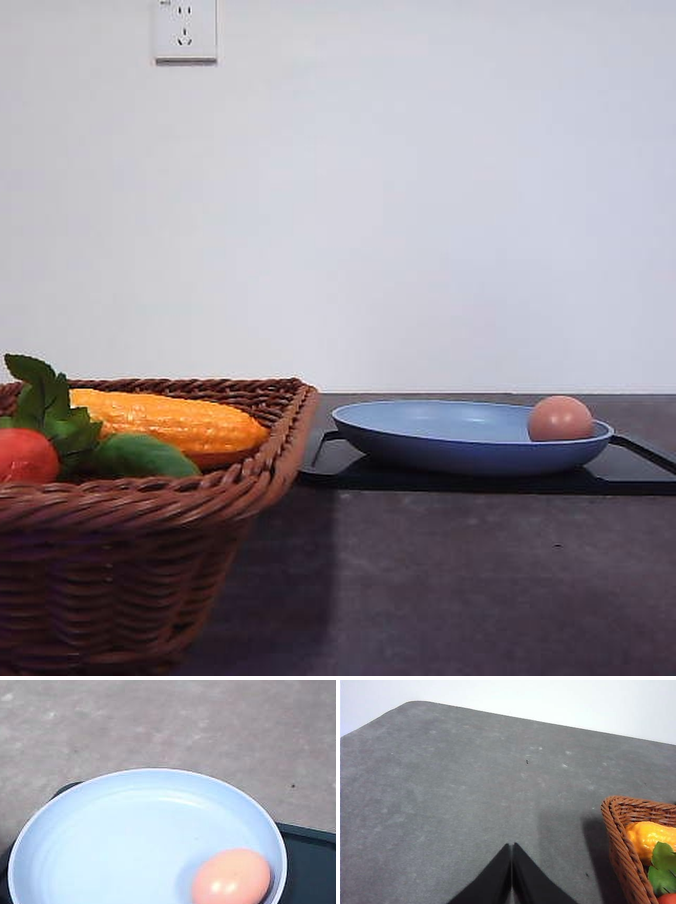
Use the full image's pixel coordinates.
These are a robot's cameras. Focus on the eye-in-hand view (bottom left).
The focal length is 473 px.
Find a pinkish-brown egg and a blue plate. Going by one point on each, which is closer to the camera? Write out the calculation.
Pinkish-brown egg: at (231, 882), depth ≈ 30.1 cm
Blue plate: at (109, 865), depth ≈ 36.5 cm
Depths: 30.1 < 36.5
Answer: pinkish-brown egg
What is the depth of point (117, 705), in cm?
56.1
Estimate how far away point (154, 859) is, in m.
0.368
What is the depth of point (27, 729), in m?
0.538
